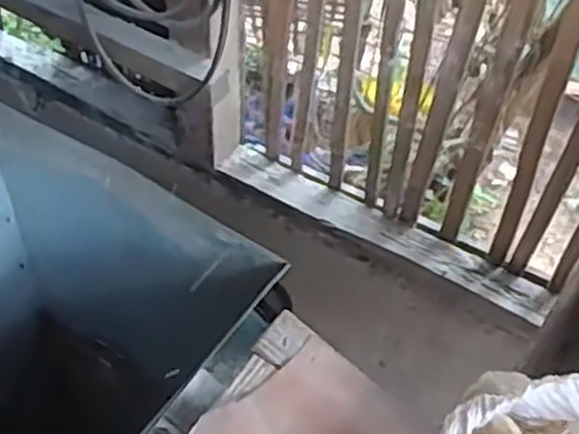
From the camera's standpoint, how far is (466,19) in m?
1.086

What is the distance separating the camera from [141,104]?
159.1cm

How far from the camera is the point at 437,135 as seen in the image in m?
1.234

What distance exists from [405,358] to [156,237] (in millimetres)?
1035

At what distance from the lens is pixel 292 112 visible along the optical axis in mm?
1370

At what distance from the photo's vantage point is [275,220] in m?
1.458

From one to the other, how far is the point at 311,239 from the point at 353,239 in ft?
0.313

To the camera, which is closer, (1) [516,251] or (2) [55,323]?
(2) [55,323]

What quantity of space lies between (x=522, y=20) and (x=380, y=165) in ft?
1.136

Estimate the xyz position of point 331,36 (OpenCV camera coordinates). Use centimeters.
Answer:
(6.0, -28.2, 127.0)

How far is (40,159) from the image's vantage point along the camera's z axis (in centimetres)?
54.7

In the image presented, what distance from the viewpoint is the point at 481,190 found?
1.991 m

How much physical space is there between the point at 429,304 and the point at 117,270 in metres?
0.896

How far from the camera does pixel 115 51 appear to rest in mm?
1270

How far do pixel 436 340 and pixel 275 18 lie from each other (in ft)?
2.033

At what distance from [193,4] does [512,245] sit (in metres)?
0.627

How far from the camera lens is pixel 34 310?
0.599 meters

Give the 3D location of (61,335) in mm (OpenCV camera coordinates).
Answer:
(-190, 98, 611)

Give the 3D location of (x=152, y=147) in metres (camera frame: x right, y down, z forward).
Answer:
(-0.268, -0.135, 1.492)
